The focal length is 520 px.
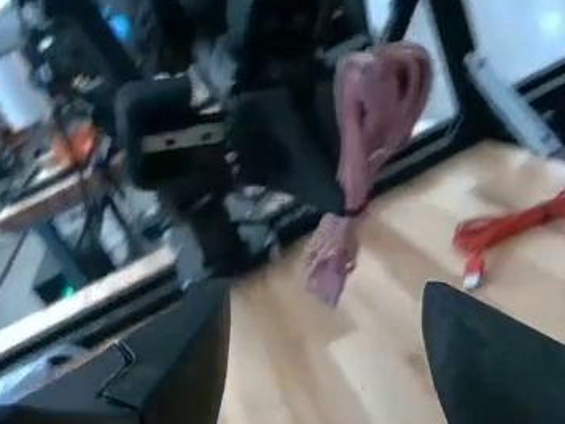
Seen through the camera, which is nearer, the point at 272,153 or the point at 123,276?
the point at 272,153

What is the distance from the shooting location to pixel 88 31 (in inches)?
21.51

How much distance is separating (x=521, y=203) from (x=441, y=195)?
0.096m

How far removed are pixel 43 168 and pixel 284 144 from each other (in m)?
1.885

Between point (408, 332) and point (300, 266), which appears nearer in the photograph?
point (408, 332)

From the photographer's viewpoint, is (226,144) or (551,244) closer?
(226,144)

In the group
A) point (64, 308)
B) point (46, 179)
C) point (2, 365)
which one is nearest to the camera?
point (2, 365)

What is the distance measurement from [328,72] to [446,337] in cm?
23.3

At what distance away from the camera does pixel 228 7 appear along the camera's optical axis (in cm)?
29.9

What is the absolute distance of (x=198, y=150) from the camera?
290 millimetres

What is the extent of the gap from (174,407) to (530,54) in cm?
343.7

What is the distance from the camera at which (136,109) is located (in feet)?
0.872

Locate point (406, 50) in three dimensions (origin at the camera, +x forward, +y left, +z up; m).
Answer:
(0.201, -0.048, 0.063)

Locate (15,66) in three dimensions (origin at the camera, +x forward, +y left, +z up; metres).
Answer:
(1.863, 0.961, 0.523)

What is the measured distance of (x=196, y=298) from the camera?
9.4cm

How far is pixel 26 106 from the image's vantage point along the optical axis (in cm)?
189.5

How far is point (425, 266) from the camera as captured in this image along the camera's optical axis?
486 millimetres

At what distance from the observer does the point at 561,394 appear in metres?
0.063

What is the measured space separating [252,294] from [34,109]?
5.472ft

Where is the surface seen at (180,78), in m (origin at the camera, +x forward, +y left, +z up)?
(0.285, 0.056, 0.073)

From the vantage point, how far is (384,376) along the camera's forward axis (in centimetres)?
38.9

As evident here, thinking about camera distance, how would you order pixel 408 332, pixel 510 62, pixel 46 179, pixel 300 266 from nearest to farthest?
pixel 408 332 → pixel 300 266 → pixel 46 179 → pixel 510 62

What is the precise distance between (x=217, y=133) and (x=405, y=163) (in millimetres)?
411
